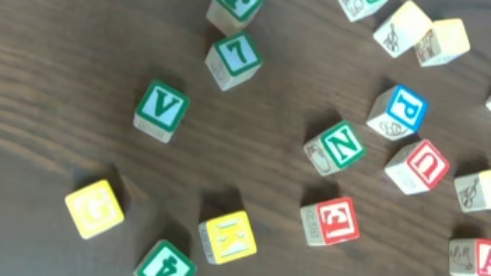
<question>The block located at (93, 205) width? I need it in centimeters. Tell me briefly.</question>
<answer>Just about 3.0 centimetres.</answer>
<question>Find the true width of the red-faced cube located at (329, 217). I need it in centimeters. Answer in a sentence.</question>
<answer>My estimate is 3.8 centimetres.</answer>
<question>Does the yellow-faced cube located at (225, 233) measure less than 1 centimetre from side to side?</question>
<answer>Nope</answer>
